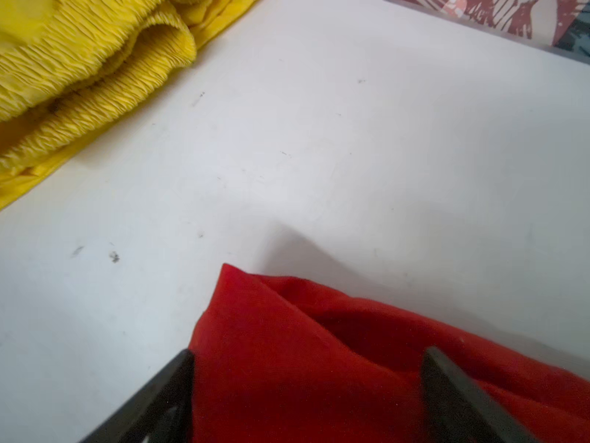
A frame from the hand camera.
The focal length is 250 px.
The camera sees point (149, 57) at a depth of 17.6 centimetres.
In camera coordinates, point (249, 264) has a depth of 13.7 centimetres.
From where the picture was taken, point (188, 259) is about 14.2 centimetres away.
Seen from the camera, point (335, 202) lies at a depth of 14.3 centimetres.
A straight line from point (264, 57) to point (35, 105) would be 14.1 centimetres long.
Point (264, 57) is at a depth of 18.9 centimetres.
